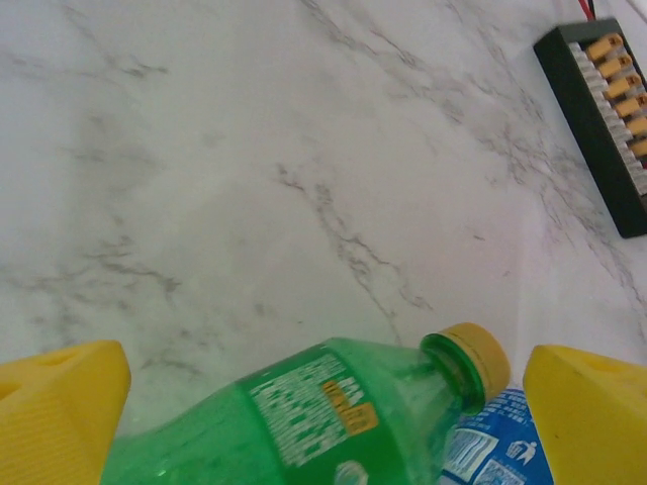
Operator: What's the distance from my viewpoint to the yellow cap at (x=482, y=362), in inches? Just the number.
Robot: 5.5
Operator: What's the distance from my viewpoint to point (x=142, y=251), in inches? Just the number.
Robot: 5.9
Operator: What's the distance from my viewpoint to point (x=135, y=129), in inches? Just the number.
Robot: 6.2
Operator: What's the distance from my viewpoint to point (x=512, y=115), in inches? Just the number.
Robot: 9.4
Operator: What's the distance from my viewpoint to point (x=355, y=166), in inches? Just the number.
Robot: 7.5
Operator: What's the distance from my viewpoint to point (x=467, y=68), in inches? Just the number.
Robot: 9.2
